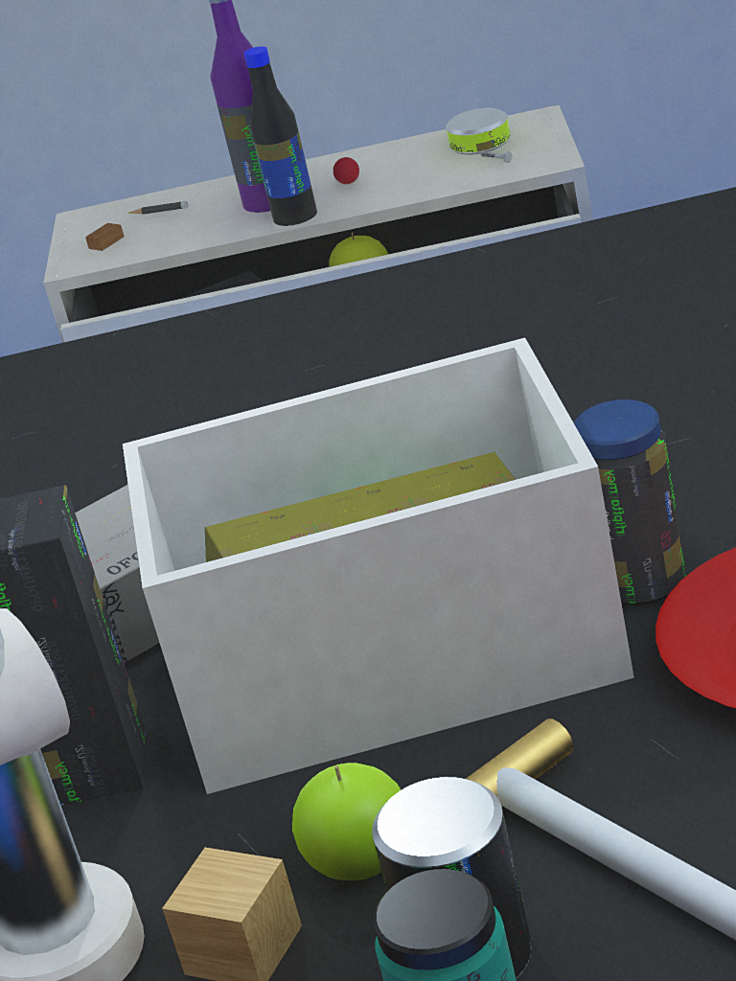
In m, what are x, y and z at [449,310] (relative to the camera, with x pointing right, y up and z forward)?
(0.077, 0.170, 1.930)

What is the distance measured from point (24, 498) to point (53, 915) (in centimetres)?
28.4

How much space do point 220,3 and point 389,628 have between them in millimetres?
1483

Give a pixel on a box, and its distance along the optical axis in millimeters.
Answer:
[72,646], 1334 millimeters

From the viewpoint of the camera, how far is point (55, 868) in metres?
1.203

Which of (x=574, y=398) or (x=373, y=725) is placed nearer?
(x=373, y=725)

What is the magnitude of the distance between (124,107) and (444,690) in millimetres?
2438

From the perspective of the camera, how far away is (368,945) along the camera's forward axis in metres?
1.222

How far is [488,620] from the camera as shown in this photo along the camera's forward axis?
134.8 centimetres

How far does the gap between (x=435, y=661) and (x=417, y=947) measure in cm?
32.9

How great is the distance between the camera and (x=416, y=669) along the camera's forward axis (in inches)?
53.43

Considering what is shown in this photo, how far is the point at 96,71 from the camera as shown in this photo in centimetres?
358.1

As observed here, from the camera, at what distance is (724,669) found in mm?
1368

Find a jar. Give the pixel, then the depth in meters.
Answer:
(636, 497), 1.409 meters

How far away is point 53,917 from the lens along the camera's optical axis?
1.213 meters

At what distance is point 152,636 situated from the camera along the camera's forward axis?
5.053 feet

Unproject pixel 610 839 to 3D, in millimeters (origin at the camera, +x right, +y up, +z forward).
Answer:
(145, -209, 1221)

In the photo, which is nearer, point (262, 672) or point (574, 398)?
point (262, 672)

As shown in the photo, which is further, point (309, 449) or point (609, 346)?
point (609, 346)
